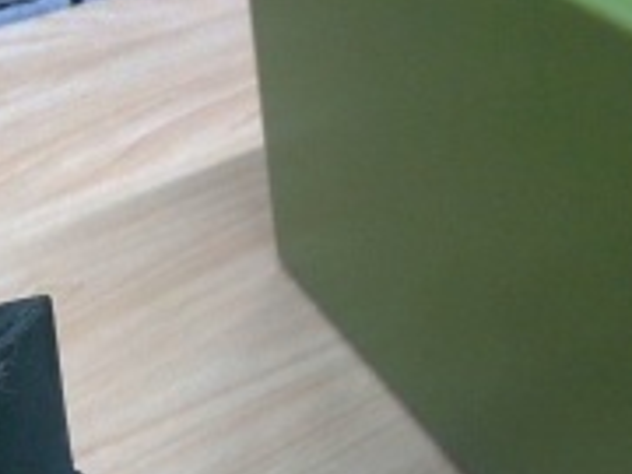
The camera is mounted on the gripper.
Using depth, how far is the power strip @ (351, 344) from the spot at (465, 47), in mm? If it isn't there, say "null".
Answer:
null
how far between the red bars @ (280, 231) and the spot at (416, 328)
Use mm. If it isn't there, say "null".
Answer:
null
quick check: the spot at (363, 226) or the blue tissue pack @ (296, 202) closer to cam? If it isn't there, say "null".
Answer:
null
Quick check: how far is the spot at (300, 409) from the spot at (121, 430), in mm?
Answer:
49 millimeters
Any green sleeve wall in view? True or false?
Answer:
true
